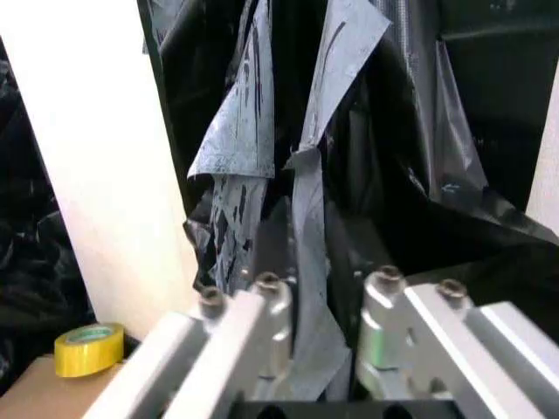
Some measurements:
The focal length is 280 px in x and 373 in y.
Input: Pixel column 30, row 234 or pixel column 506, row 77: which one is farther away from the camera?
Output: pixel column 30, row 234
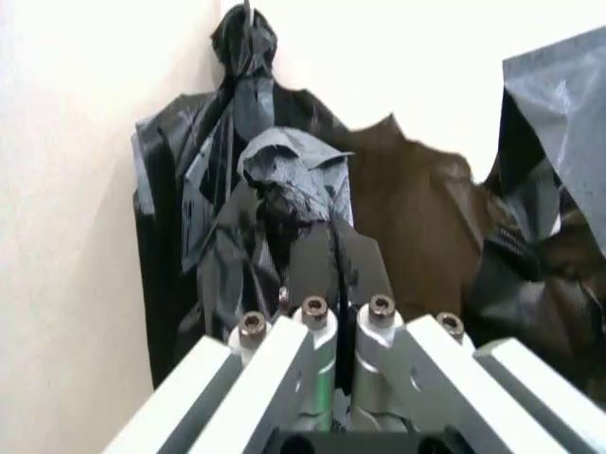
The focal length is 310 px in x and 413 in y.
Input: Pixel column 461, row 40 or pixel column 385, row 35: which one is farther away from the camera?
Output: pixel column 461, row 40
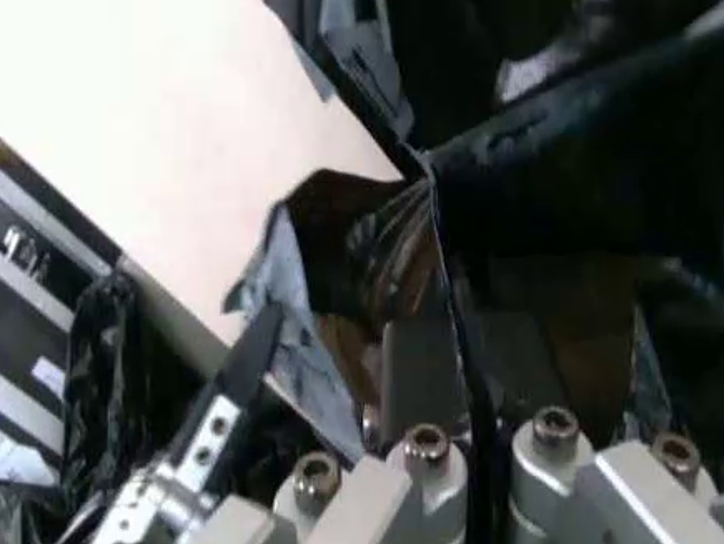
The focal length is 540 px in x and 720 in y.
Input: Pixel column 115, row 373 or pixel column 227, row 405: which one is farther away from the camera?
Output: pixel column 115, row 373
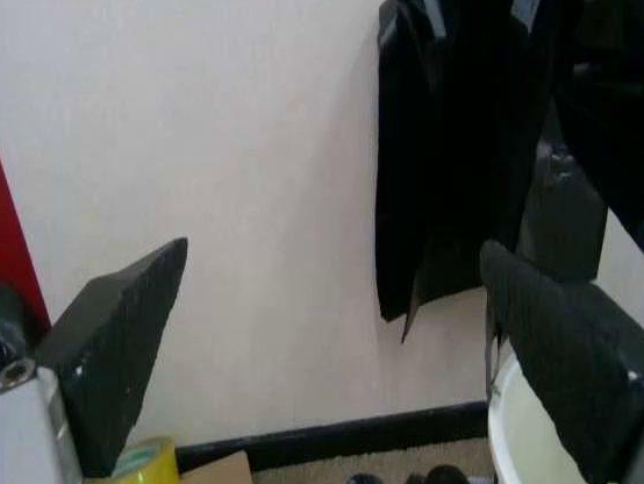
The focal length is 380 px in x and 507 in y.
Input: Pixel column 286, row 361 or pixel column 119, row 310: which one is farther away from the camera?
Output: pixel column 286, row 361
